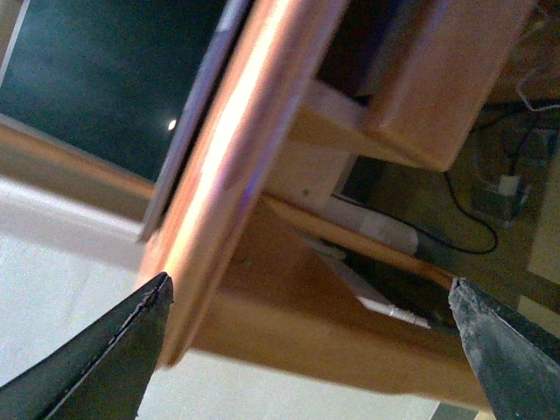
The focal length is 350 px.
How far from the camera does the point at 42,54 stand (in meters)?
0.378

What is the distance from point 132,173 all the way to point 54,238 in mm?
142

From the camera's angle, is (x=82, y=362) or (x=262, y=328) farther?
(x=262, y=328)

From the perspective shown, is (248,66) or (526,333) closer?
(526,333)

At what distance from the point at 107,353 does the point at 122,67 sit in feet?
1.302

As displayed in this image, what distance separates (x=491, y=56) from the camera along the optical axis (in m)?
0.157

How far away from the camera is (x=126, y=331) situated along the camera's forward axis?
0.075 metres

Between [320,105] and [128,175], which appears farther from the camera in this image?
[128,175]

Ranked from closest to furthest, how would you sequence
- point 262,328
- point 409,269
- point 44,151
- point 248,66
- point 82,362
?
point 82,362
point 248,66
point 262,328
point 44,151
point 409,269

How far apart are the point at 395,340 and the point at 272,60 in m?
0.188

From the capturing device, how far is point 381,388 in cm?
22.6

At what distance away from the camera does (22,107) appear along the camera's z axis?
0.392 meters

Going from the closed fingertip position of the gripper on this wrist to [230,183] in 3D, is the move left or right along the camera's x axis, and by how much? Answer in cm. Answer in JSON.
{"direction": "left", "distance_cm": 2.8}

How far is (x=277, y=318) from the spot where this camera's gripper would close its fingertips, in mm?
94

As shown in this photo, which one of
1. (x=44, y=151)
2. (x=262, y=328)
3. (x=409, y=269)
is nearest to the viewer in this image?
(x=262, y=328)

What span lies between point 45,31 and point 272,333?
404 mm

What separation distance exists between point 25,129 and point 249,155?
0.394 m

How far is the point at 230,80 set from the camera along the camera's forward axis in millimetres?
162

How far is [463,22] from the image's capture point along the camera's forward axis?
151 mm

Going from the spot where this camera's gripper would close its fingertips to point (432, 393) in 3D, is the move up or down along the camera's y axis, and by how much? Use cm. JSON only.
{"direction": "down", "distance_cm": 10.2}

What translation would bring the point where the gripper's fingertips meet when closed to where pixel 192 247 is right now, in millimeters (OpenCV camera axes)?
(-44, -8, 40)

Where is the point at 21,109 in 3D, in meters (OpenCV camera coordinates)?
(-0.293, -0.119, 0.393)

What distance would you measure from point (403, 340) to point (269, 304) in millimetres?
106

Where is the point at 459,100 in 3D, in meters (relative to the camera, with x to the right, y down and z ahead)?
(0.083, -0.053, 0.159)

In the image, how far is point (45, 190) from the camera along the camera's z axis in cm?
49.0

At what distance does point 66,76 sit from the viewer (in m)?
0.385

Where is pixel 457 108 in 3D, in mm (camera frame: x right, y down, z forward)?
(82, -49, 160)
